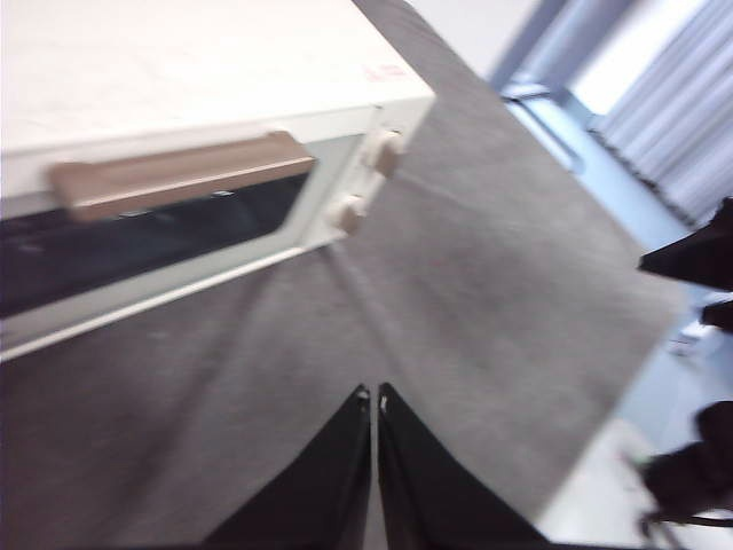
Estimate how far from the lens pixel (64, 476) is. 32.7 centimeters or so.
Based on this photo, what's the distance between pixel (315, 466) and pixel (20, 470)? Roughly 32.7 centimeters.
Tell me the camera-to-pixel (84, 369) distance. 36.9 centimeters from the camera.
